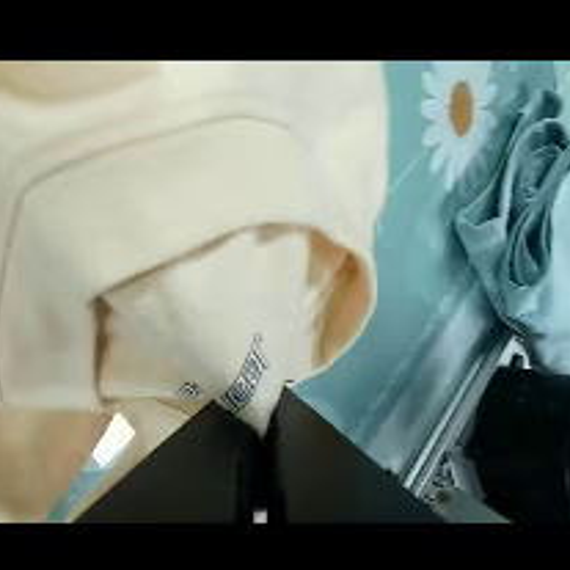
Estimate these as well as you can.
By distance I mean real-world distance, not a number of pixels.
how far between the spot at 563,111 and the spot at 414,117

I get 27.2 cm.

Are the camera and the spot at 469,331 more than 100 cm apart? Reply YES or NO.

NO

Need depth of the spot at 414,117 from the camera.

It's roughly 43.1 cm from the lens.

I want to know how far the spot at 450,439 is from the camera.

It's roughly 48.9 cm from the lens.

